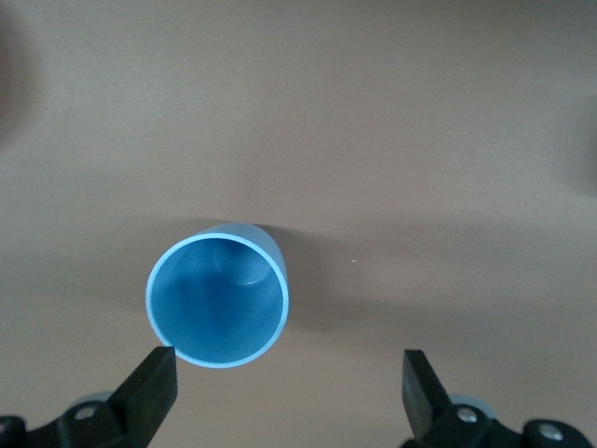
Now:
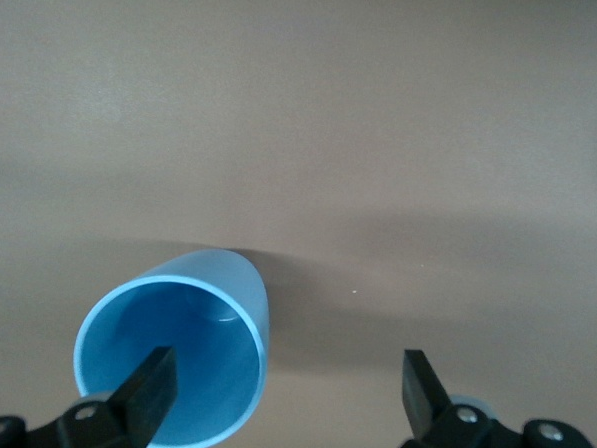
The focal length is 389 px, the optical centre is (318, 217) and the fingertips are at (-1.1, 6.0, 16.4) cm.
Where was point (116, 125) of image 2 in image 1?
[159, 121]
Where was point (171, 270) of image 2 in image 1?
[212, 231]
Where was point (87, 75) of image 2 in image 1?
[135, 80]
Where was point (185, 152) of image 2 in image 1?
[215, 144]
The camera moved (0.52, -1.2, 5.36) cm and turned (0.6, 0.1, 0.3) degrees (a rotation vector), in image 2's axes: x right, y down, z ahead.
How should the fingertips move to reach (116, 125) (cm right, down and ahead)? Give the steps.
In image 1: (159, 121)
Lens distortion: small
With the camera's turn undone = (159, 121) rotated by (-0.6, -0.1, -0.3) degrees = (158, 126)
Shift in x = 158 − 116 = 42 px
Pixels from centre = 158 − 318 = -160 px
Depth = (focal length × move right − pixels from centre × move ahead) / shift = (389 × 0.52 − (-160) × 5.36) / 42 = (202.28 − (-857.6)) / 42 = 1059.88 / 42 = 25.2 cm
Right of the camera = (x − centre x) × depth / focal length = (116 − 318) × 25.2 / 389 = -13.1 cm
Down from the camera = (y − centre y) × depth / focal length = (125 − 217) × 25.2 / 389 = -6.0 cm
From the fingertips = (right, down, depth) − fingertips = (-13.1, -6.0, 25.2) − (-1.1, 6.0, 16.4) = (-12.0, -12.0, 8.8) cm
Between the fingers? no
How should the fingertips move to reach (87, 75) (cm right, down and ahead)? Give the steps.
In image 1: (135, 80)
Lens distortion: small
With the camera's turn undone = (135, 80) rotated by (-0.6, -0.1, -0.3) degrees = (134, 85)
Shift in x = 134 − 87 = 47 px
Pixels from centre = 134 − 318 = -184 px
Depth = (focal length × move right − pixels from centre × move ahead) / shift = (389 × 0.52 − (-184) × 5.36) / 47 = (202.28 − (-986.24)) / 47 = 1188.52 / 47 = 25.3 cm
Right of the camera ≈ -15.3 cm
Down from the camera ≈ -9.4 cm
From the fingertips = (right, down, depth) − fingertips = (-15.3, -9.4, 25.3) − (-1.1, 6.0, 16.4) = (-14.2, -15.4, 8.9) cm
Between the fingers? no
